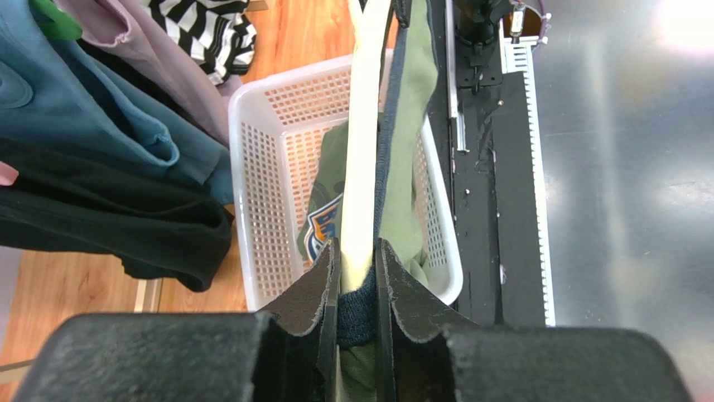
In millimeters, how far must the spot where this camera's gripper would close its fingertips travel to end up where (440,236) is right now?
321

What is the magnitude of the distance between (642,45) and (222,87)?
0.674 meters

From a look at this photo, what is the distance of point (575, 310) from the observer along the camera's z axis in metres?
0.486

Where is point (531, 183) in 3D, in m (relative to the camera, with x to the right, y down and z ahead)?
(0.248, -0.031, 0.528)

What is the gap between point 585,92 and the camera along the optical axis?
543 millimetres

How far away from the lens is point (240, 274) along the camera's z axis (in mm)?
569

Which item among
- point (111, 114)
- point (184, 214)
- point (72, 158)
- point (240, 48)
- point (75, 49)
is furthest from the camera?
point (240, 48)

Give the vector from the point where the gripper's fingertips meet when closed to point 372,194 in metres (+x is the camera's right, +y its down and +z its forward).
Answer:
(0.005, -0.023, -0.015)

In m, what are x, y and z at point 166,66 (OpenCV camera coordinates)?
(-0.221, -0.157, 0.406)

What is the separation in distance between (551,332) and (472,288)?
1.676 ft

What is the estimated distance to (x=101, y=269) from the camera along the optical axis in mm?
605

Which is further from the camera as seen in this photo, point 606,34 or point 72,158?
point 606,34

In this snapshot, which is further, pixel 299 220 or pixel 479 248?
pixel 299 220

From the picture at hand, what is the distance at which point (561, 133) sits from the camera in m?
0.536

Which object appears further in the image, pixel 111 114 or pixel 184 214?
pixel 184 214

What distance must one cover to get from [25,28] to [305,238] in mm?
365

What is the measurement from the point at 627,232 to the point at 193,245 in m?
0.554

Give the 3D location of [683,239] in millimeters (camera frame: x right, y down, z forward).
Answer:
(434, 47, 484)

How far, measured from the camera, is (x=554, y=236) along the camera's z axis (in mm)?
509

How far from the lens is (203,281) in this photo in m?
0.449

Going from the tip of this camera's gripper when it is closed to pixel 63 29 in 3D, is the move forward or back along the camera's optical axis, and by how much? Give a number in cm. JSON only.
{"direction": "forward", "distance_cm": 6.4}

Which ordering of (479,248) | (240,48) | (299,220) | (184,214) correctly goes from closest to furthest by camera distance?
(184,214)
(479,248)
(299,220)
(240,48)

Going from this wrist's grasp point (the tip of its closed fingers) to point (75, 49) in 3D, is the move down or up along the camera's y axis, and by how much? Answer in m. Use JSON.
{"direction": "up", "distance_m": 0.123}

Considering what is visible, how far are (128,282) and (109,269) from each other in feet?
0.146

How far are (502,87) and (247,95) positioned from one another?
1.264ft

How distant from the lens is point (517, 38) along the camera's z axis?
1.893 ft

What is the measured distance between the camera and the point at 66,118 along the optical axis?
12.48 inches
